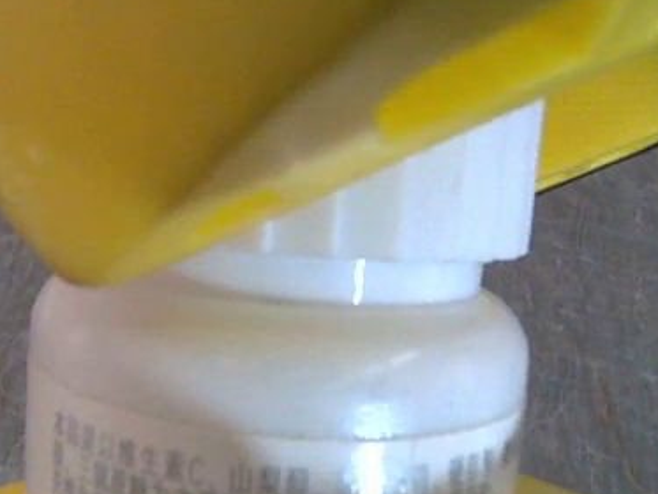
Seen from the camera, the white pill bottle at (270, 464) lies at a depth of 5.3 cm.
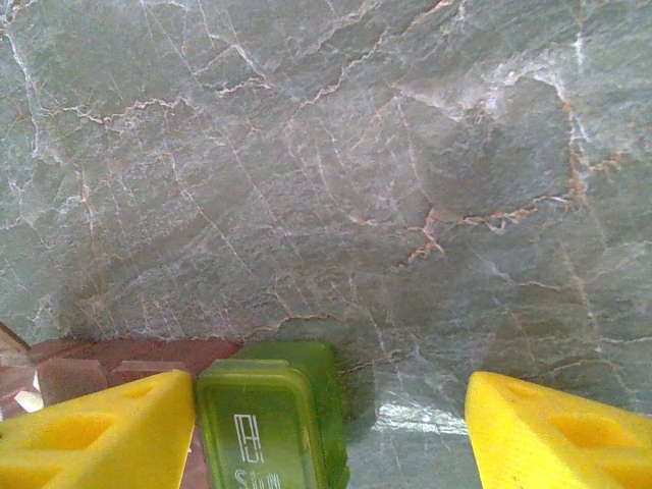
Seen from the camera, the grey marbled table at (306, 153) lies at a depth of 9.9 cm.
